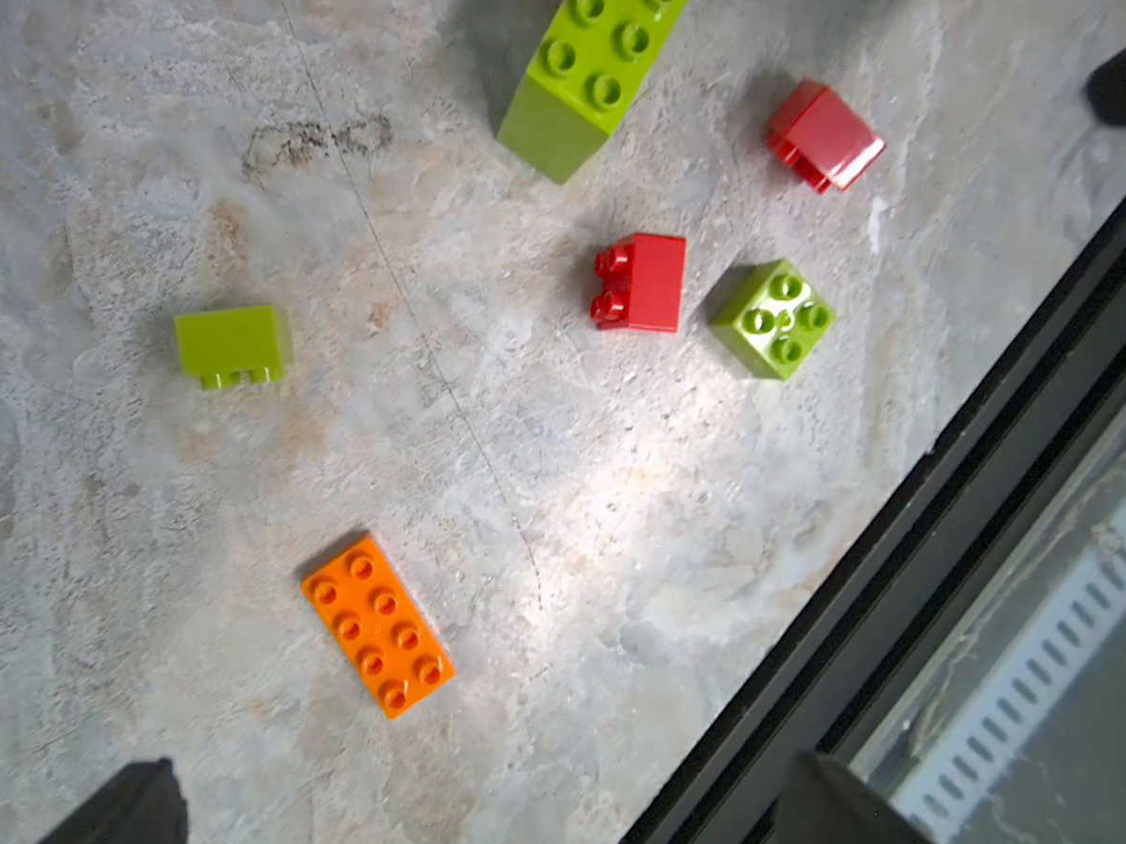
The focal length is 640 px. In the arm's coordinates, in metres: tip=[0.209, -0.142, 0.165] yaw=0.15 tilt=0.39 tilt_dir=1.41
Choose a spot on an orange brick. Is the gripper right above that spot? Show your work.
Orange brick: pixel (377, 627)
Going straight down, the gripper lands at: (425, 520)
Error right in the picture ≈ -0.019 m
Error up in the picture ≈ -0.037 m
Picture right, in the arm's axes = (cos(yaw), sin(yaw)) = (cos(0.15), sin(0.15)) = (0.989, 0.149)
Picture up, in the arm's axes = (-sin(yaw), cos(yaw)) = (-0.149, 0.989)
Move = error right × picture right + error up × picture up = -0.019 × (0.989, 0.149) + (-0.037) × (-0.149, 0.989) = (-0.013, -0.039) m
Goal = tip + move = (0.209, -0.142) + (-0.013, -0.039) = (0.196, -0.181) m
Length of the move = √((-0.013)² + (-0.039)²) = 0.041 m
Lined up (within 0.02 m)? 0.041 ≥ 0.02, so no
